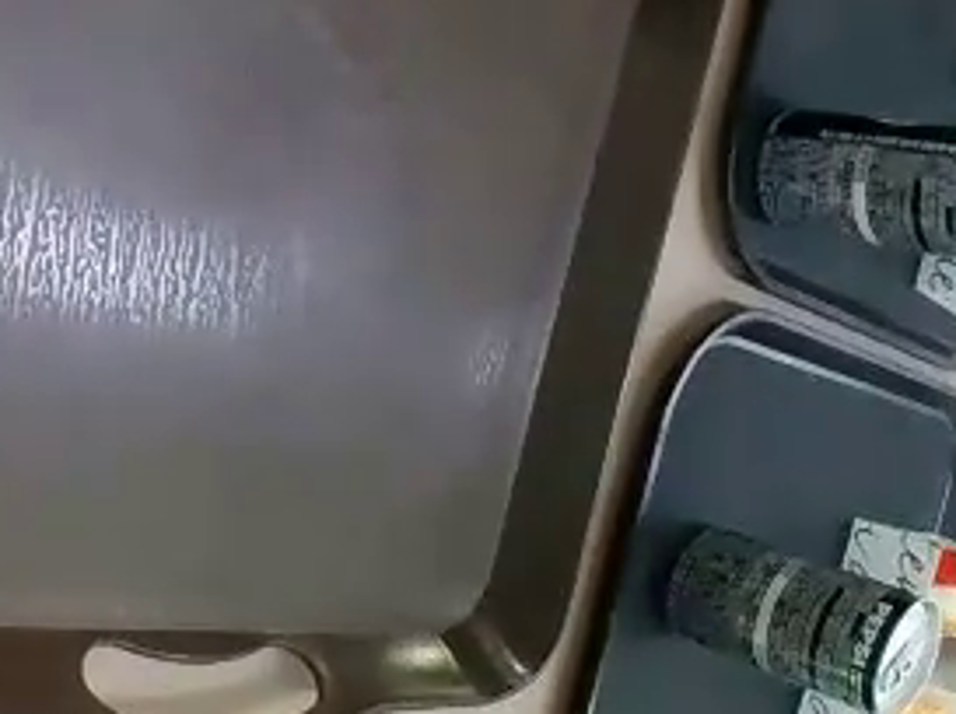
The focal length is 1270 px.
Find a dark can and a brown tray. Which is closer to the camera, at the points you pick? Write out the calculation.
Dark can: pixel (901, 190), depth ≈ 47.1 cm
Brown tray: pixel (271, 124), depth ≈ 34.3 cm
Depths: 34.3 < 47.1
Answer: brown tray
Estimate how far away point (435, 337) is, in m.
0.41
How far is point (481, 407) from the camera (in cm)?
44.0
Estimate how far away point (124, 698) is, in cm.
34.5
